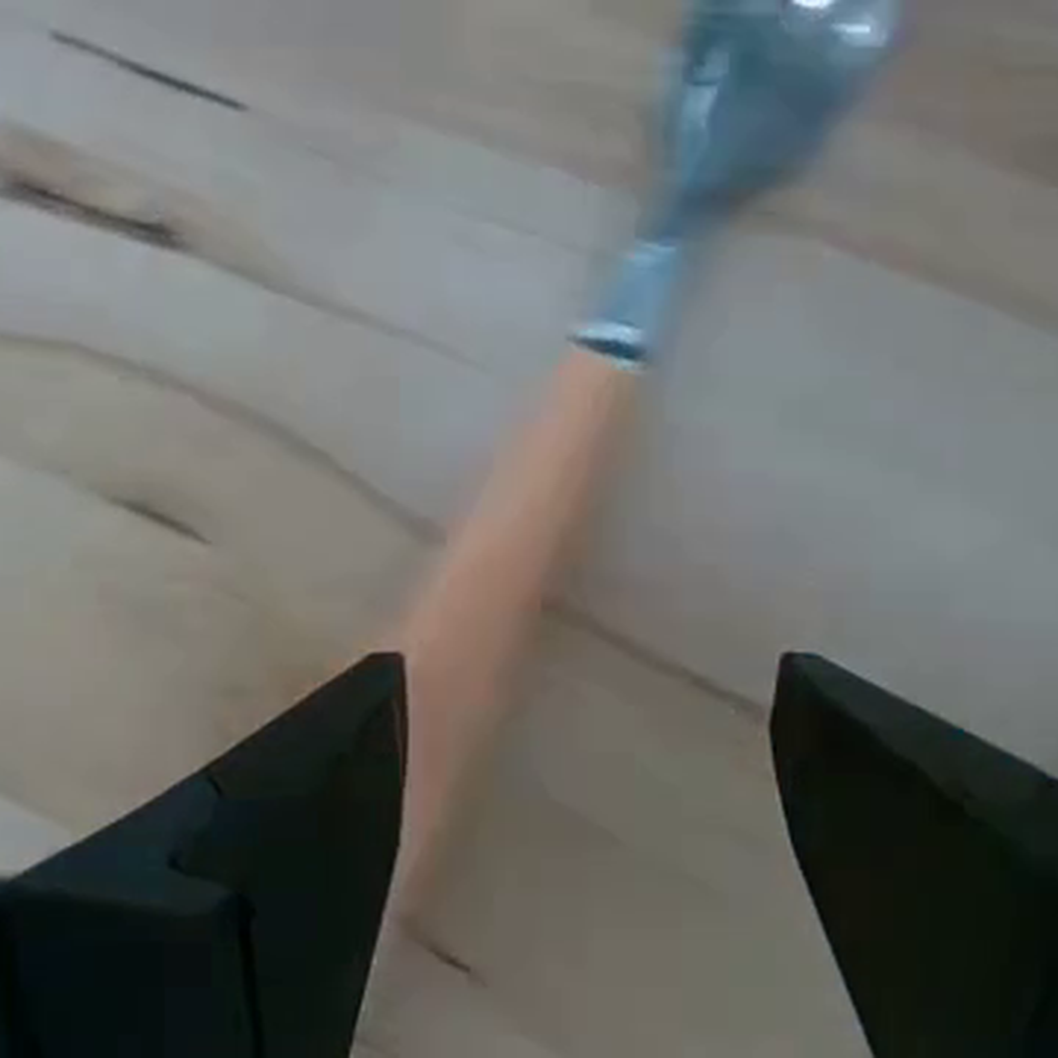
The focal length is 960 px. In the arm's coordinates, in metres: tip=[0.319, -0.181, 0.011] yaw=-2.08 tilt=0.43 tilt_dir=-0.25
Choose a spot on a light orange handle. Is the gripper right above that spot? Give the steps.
Light orange handle: pixel (524, 501)
Going straight down, the gripper lands at: (600, 685)
Error right in the picture ≈ -0.011 m
Error up in the picture ≈ 0.025 m
Picture right, in the arm's axes = (cos(yaw), sin(yaw)) = (cos(-2.08), sin(-2.08)) = (-0.487, -0.873)
Picture up, in the arm's axes = (-sin(yaw), cos(yaw)) = (0.873, -0.487)
Move = error right * picture right + error up * picture up = -0.011 * (-0.487, -0.873) + 0.025 * (0.873, -0.487) = (0.027, -0.003) m
Target = tip + move = (0.319, -0.181) + (0.027, -0.003) = (0.346, -0.184) m
Distance to move = sqrt(0.027^2 + (-0.003)^2) = 0.027 m
Lined up (within 0.02 m)? 0.027 >= 0.02, so no
